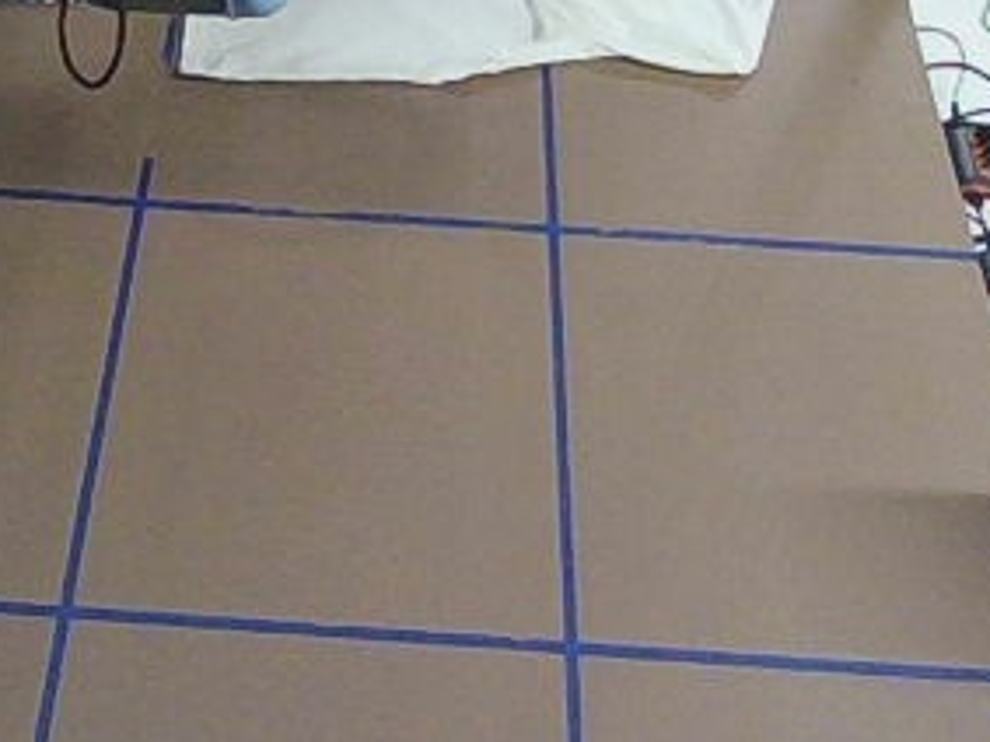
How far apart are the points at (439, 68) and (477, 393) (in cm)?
38.0
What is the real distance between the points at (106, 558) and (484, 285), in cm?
42.0
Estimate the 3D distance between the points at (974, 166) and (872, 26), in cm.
18.3
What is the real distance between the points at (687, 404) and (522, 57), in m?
0.417
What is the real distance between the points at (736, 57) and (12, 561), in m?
0.884
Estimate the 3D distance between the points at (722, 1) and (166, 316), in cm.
70.7
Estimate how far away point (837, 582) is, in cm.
103.9
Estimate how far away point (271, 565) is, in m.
1.045
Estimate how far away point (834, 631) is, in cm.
101.5
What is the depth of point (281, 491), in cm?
108.4
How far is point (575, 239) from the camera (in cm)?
123.2
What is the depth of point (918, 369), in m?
1.150
